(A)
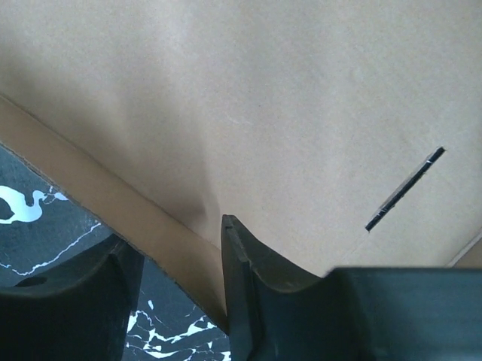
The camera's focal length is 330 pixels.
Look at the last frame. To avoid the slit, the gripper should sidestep left.
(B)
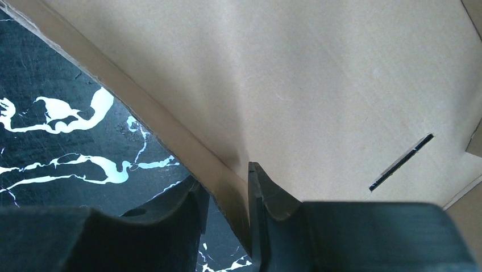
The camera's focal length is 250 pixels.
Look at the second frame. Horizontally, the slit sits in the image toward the right.
